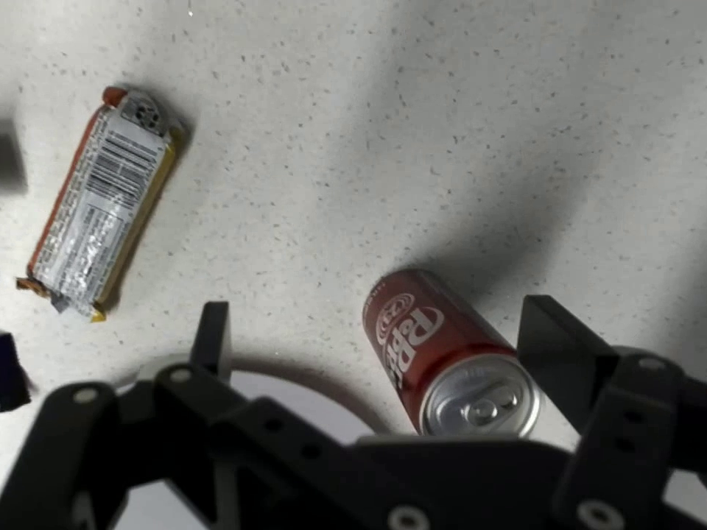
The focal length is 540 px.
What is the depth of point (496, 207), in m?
0.309
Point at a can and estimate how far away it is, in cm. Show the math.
Position in the image: (464, 385)
Opposite edges: (397, 392), (495, 331)
Span in pixels = sqrt((495 - 397)^2 + (392 - 331)^2) = 115 px
Actual span ≈ 5.1 cm
Distance from the camera = focal length * actual span / span in pixels = 540 * 5.1 / 115 = 23.9 cm
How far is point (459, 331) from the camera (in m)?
0.238
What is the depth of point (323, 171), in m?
0.295
